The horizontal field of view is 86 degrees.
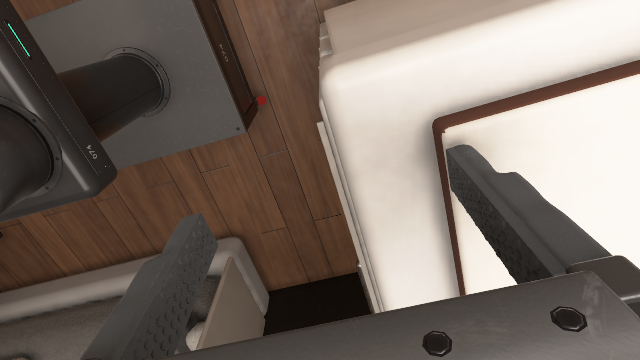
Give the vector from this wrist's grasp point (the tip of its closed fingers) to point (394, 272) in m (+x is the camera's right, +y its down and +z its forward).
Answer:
(0.042, 0.045, 0.047)

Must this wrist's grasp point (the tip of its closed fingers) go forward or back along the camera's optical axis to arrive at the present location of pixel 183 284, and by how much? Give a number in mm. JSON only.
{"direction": "back", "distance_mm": 25}

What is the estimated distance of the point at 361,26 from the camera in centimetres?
36.5

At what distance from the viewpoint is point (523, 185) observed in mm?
106

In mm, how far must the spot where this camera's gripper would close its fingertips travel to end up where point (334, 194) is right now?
1355

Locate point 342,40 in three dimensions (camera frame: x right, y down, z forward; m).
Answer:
(0.020, -0.125, 0.308)

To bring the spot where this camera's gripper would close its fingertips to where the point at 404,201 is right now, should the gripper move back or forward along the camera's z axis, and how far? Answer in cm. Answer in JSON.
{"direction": "forward", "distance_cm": 2.4}

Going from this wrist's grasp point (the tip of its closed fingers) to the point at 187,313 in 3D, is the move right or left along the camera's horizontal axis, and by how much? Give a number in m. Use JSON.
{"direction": "left", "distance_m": 0.050}

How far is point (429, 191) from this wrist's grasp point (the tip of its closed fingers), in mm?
59

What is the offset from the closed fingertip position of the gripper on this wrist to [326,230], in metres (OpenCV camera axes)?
(0.029, 0.226, 1.443)

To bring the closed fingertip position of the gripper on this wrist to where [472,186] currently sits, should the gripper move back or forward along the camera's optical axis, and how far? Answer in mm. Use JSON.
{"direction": "back", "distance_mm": 36}

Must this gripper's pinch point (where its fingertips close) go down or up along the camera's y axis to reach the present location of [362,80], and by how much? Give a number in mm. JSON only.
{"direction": "up", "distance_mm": 53}

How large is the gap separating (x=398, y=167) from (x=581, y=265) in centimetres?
9.9

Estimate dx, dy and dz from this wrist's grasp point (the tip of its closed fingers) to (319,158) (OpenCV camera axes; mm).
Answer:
(-4, -99, 1272)

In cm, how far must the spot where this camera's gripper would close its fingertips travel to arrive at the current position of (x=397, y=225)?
5.3

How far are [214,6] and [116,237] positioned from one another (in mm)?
1165

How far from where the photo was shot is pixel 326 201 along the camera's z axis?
59.99 inches

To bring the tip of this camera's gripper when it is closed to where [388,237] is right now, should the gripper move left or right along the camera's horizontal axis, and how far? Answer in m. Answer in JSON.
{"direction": "right", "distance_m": 0.036}

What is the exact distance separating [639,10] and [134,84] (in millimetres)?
933

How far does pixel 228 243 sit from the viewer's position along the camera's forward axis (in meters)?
1.53
